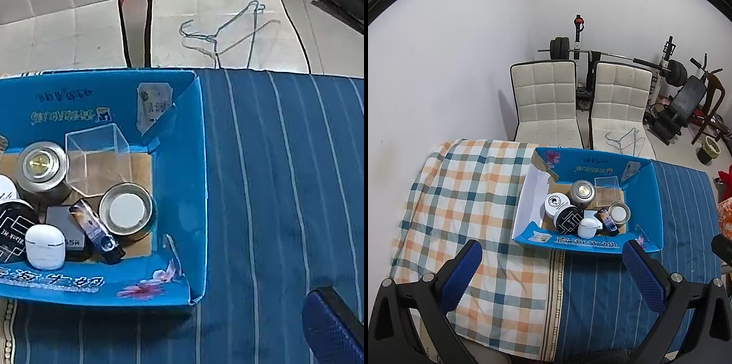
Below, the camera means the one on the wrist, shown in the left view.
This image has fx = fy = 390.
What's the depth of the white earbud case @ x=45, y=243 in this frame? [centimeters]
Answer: 40.8
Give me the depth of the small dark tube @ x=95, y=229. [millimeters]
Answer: 431
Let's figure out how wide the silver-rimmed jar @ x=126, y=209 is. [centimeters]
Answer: 6.3
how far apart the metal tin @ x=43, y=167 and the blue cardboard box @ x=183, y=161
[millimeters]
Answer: 169
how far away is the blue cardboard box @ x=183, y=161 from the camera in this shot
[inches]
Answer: 16.2
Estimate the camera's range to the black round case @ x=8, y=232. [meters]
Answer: 0.432
